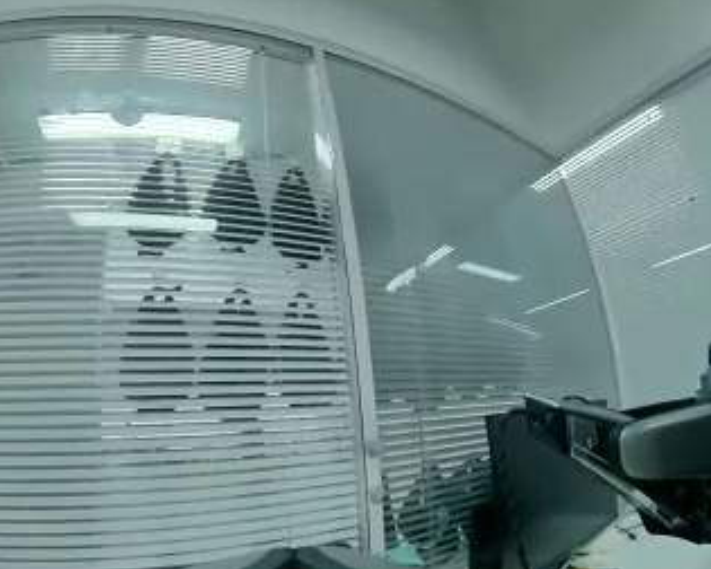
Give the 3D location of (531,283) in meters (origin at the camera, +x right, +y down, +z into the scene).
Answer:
(0.589, -0.024, 1.144)

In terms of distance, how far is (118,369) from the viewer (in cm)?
48.4

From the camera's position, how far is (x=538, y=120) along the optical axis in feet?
5.711

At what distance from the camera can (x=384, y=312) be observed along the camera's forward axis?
785 mm

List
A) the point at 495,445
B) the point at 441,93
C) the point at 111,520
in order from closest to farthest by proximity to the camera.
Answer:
the point at 111,520 → the point at 495,445 → the point at 441,93

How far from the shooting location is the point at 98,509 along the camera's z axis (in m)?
0.359

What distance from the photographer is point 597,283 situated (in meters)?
1.447

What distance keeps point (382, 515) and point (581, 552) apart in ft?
2.150

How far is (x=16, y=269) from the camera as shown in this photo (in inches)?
17.87

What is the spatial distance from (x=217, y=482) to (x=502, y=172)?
1381 millimetres

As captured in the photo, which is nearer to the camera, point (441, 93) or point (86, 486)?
point (86, 486)

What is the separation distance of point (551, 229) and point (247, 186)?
1.187 metres

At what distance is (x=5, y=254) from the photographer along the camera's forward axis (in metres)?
0.452

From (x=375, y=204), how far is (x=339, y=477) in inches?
25.97

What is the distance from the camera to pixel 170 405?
1.647 feet

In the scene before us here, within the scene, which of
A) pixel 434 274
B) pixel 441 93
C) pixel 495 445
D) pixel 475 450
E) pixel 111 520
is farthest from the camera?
pixel 441 93

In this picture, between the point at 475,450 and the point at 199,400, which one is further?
the point at 475,450

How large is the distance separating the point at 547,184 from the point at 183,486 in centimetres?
174.8

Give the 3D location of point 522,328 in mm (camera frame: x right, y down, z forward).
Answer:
(514, 115, 1032)

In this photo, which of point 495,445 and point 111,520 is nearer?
point 111,520

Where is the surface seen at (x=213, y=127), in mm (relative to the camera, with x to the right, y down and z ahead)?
(-323, -396, 788)

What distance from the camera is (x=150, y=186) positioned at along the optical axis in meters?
0.655

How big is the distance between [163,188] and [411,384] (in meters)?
0.691
